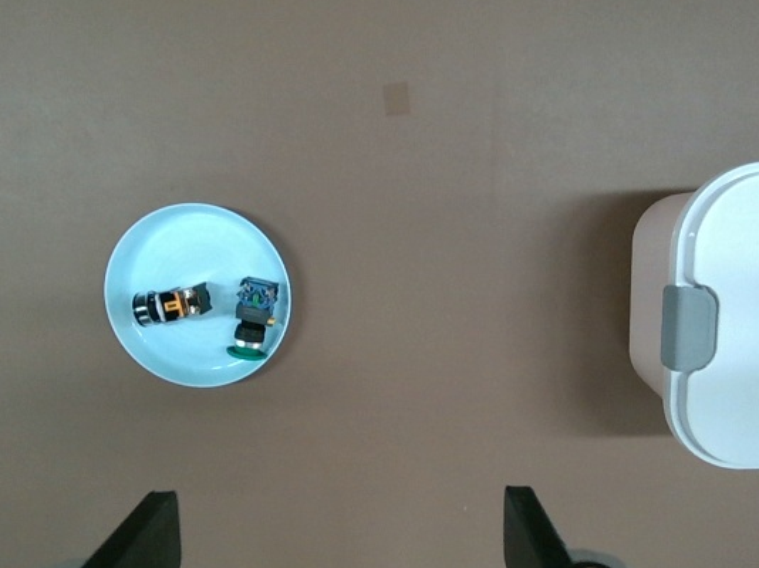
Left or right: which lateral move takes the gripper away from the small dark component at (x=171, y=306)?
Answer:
Right
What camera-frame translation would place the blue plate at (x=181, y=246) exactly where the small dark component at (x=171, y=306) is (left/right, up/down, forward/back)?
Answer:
Left: 0.1 centimetres; down: 5.9 centimetres; back: 2.4 centimetres
